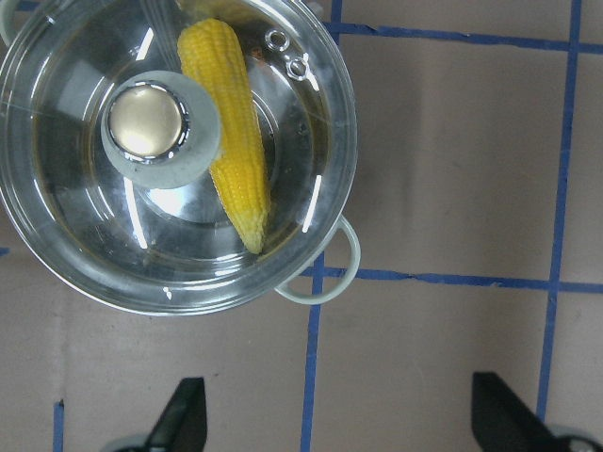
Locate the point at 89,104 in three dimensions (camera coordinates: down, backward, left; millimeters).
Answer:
(-93, -333, 163)

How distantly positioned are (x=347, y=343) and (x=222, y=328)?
12.4 cm

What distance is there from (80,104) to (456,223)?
1.137 ft

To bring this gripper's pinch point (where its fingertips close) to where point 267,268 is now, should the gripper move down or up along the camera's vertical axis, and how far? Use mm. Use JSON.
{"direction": "up", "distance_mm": 28}

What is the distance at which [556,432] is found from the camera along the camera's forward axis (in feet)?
1.464

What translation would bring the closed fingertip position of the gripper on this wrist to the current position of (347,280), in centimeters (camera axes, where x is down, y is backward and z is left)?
(-1.7, -16.7, -2.1)

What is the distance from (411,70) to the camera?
0.425 m

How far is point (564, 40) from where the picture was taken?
0.428m

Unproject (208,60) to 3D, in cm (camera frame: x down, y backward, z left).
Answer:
(-12.2, -32.4, 7.0)

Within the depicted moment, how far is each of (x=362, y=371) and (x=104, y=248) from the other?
0.268m

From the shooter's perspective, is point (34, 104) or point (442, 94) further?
point (442, 94)

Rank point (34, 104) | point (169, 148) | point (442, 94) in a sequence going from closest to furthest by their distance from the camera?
point (169, 148)
point (34, 104)
point (442, 94)

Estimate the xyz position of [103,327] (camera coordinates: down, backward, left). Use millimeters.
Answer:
(99, -429, 196)

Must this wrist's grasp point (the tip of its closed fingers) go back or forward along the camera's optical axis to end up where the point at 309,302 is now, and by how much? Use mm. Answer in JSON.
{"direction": "forward", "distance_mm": 162}

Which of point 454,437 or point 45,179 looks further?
point 454,437

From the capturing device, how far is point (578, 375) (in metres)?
0.444

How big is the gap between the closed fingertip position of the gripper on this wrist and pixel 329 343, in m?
0.282

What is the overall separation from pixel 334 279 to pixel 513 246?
18.2 cm

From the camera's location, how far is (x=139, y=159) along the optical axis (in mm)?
227

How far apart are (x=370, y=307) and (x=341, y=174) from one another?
0.181 m

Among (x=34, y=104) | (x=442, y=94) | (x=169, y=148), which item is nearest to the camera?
(x=169, y=148)

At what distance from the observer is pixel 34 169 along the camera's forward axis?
0.301 meters

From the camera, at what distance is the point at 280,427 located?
0.438 metres

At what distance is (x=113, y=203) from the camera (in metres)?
0.363

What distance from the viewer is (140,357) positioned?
43.1cm

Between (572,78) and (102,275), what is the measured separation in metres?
0.461
